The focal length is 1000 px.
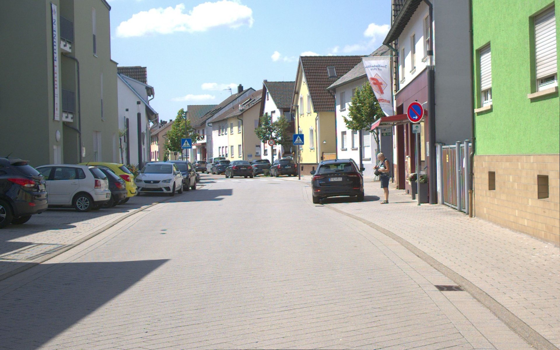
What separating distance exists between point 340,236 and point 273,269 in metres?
5.86

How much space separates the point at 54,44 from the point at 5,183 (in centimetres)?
1718

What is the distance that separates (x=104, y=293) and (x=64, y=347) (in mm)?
3505

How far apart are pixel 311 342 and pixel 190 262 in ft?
22.7

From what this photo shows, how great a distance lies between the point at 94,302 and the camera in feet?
37.1

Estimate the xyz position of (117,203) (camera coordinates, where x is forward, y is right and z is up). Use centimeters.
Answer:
(3334, -536, -105)

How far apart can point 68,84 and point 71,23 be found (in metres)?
2.96

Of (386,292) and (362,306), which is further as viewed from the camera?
(386,292)

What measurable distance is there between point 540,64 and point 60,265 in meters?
8.62

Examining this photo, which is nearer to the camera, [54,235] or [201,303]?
[201,303]

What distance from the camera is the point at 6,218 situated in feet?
75.5

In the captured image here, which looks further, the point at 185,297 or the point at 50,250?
the point at 50,250

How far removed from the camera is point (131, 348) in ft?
27.3

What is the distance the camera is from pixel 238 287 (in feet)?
40.1

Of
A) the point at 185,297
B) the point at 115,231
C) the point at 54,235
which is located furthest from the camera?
the point at 115,231

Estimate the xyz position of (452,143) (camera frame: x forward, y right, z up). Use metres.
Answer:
(29.20, 5.10, 0.80)

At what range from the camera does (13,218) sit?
75.4ft

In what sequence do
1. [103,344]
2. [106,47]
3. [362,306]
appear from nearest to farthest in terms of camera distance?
[103,344] → [362,306] → [106,47]

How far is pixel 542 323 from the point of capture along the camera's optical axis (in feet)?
30.2

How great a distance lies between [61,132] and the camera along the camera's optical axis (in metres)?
39.8

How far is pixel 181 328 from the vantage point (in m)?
9.23

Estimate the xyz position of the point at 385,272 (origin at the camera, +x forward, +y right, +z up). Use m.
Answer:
(13.72, 1.47, -1.38)

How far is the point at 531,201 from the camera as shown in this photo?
1755 cm
